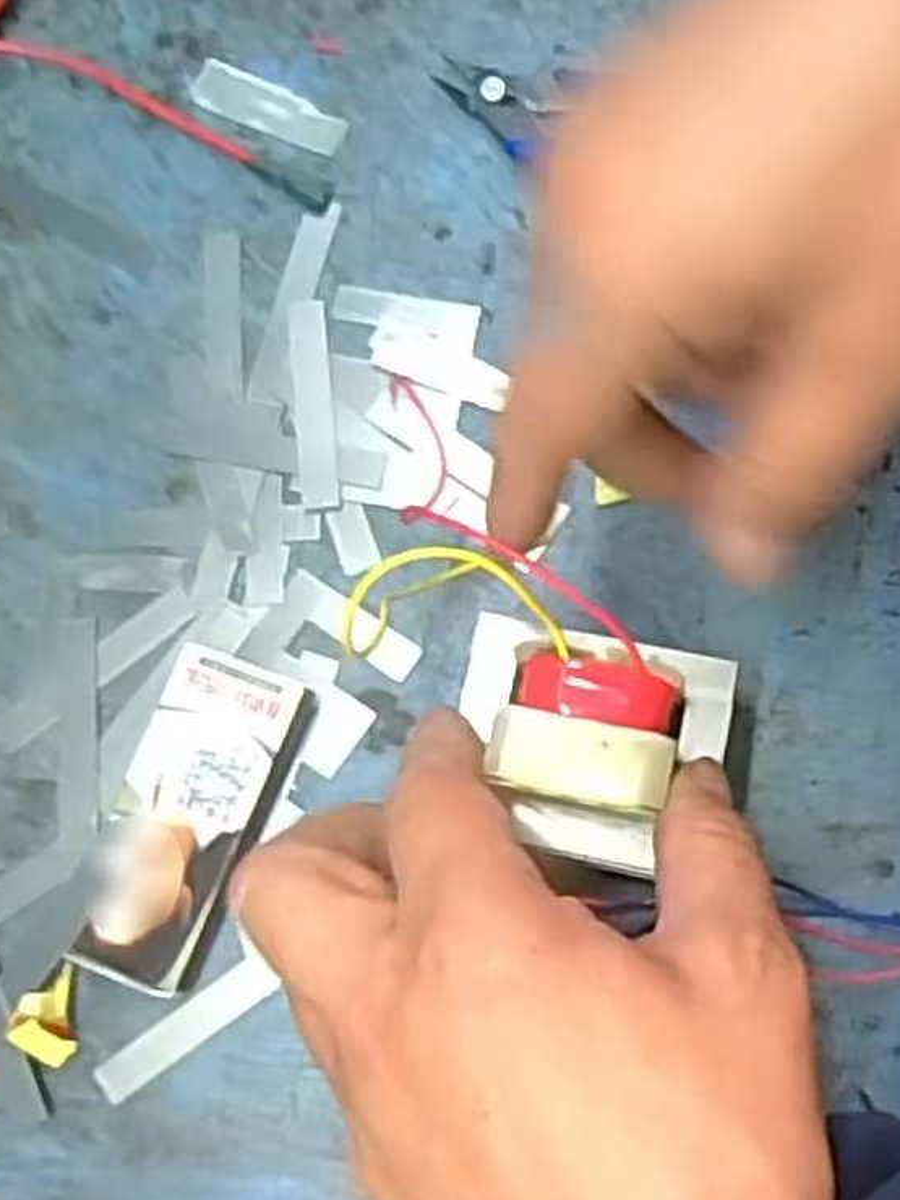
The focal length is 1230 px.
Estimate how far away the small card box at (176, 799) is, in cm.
33.6
